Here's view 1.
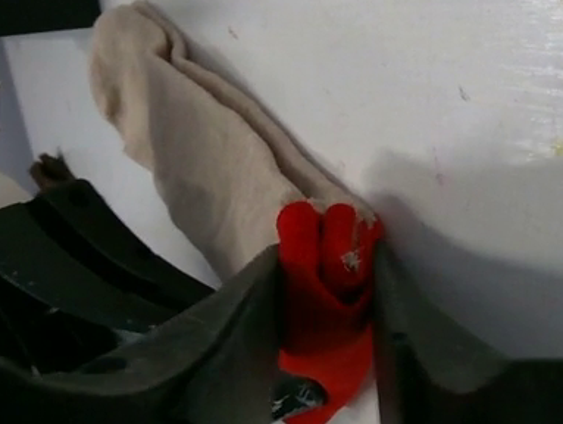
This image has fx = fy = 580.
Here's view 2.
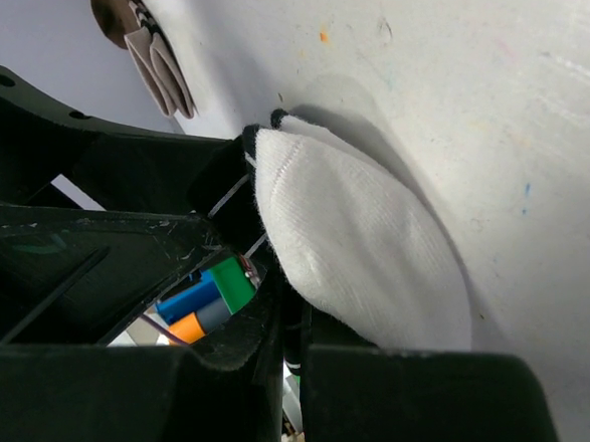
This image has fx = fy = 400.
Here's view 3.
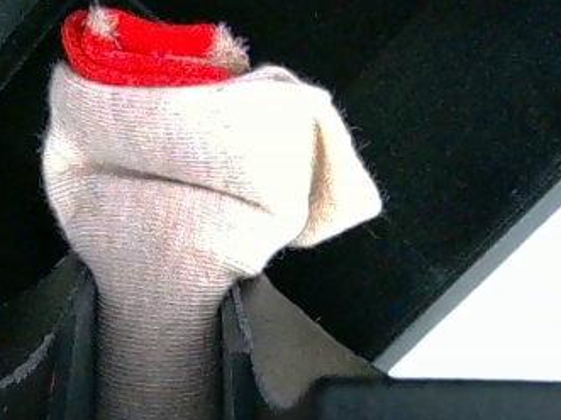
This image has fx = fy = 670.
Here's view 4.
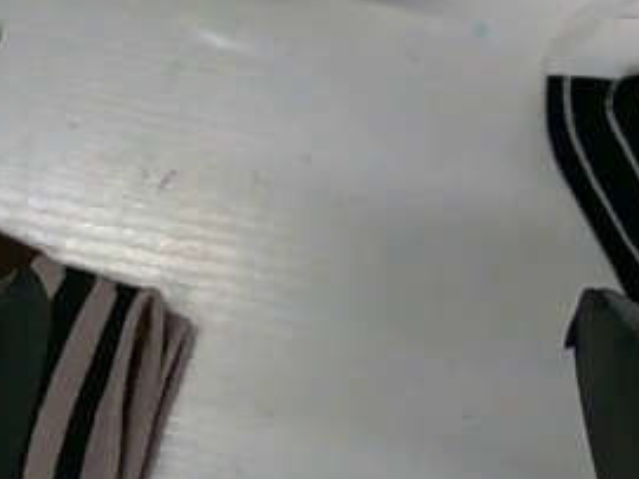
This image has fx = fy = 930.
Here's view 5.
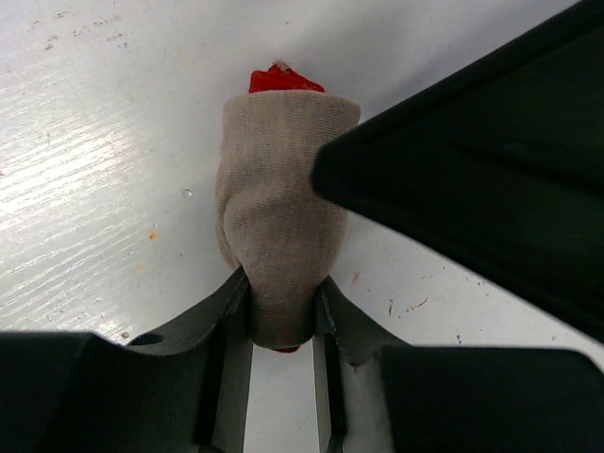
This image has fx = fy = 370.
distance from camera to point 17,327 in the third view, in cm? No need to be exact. 9 centimeters
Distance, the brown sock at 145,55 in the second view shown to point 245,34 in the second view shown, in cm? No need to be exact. 19 centimeters
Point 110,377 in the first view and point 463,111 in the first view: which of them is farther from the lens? point 463,111 in the first view
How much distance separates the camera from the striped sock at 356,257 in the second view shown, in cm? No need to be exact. 8 centimeters
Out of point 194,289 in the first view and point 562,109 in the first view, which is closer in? point 562,109 in the first view
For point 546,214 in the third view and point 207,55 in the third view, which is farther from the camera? point 546,214 in the third view
